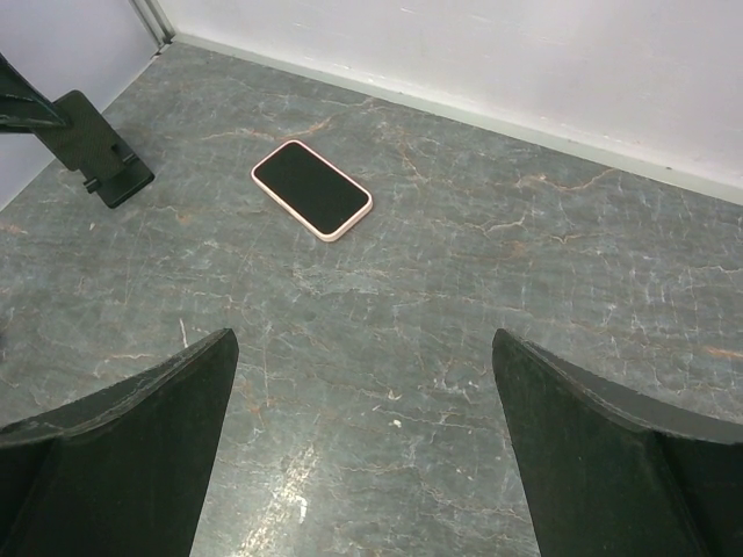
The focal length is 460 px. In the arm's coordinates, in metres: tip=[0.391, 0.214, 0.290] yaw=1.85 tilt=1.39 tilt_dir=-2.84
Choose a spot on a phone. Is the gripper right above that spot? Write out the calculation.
Phone: pixel (303, 182)
Going straight down, the gripper lands at: (412, 464)
Offset right in the picture ≈ -0.107 m
Offset up in the picture ≈ 0.308 m
Picture right, in the arm's axes = (cos(yaw), sin(yaw)) = (cos(1.85), sin(1.85)) = (-0.276, 0.961)
Picture up, in the arm's axes = (-sin(yaw), cos(yaw)) = (-0.961, -0.276)
Move = offset right × picture right + offset up × picture up = -0.107 × (-0.276, 0.961) + 0.308 × (-0.961, -0.276) = (-0.266, -0.188) m
New position = tip + move = (0.391, 0.214) + (-0.266, -0.188) = (0.125, 0.026) m
Length of the move = √((-0.266)² + (-0.188)²) = 0.326 m
Lined up (within 0.02 m)? 0.326 ≥ 0.02, so no
